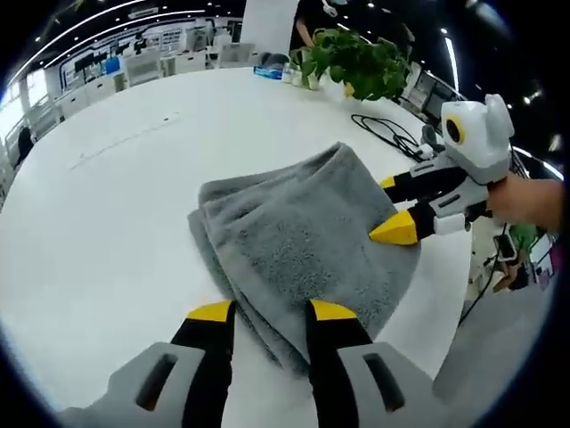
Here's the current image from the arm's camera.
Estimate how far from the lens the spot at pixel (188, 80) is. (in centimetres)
51.4
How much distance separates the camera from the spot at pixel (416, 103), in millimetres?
3993
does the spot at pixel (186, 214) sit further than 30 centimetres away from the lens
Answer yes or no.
no
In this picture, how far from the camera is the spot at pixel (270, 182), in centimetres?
17.5
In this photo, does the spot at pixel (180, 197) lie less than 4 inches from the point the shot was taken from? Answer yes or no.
no
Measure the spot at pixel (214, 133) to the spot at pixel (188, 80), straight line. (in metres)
0.499
